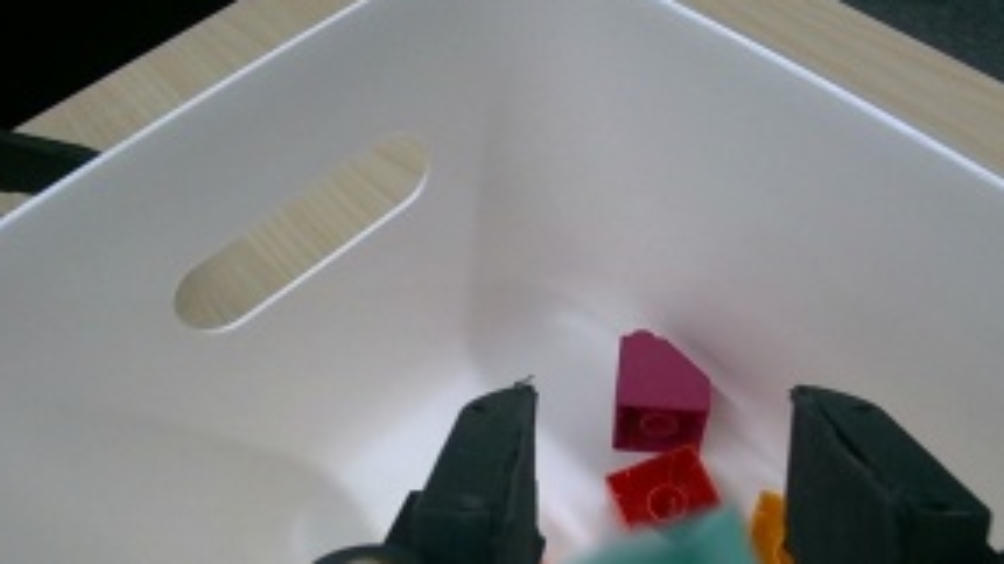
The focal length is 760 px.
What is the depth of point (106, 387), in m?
0.195
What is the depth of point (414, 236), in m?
0.246
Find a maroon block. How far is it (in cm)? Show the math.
Pixel: (655, 394)
Endpoints: (615, 389), (710, 396)
Apparent size = √((710 − 615)² + (396 − 389)²) = 95 px
Physical size ≈ 3.1 cm
Depth = focal length × physical size ÷ apparent size = 760 × 3.1 ÷ 95 = 24.8 cm
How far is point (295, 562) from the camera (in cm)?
26.2
